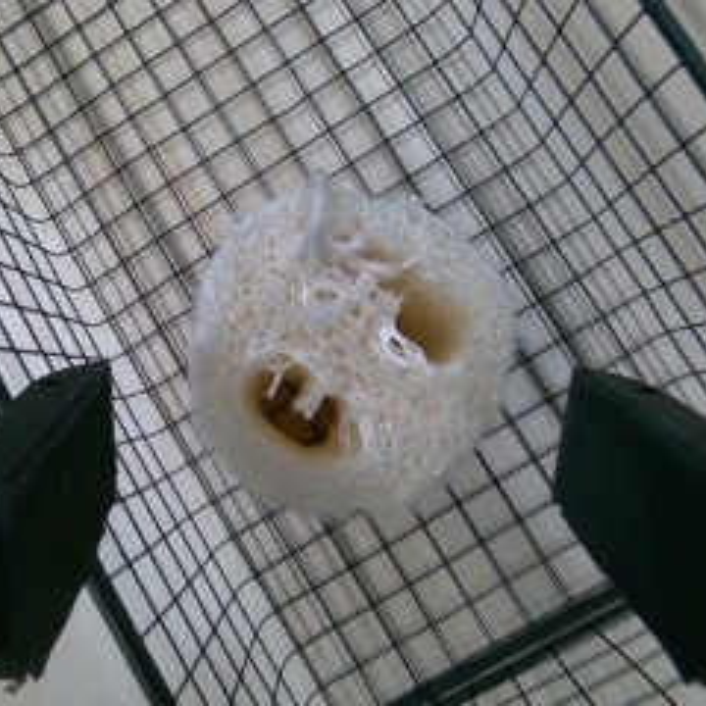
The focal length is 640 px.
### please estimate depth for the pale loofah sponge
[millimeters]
115 millimeters

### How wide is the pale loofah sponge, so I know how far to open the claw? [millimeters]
58 millimeters

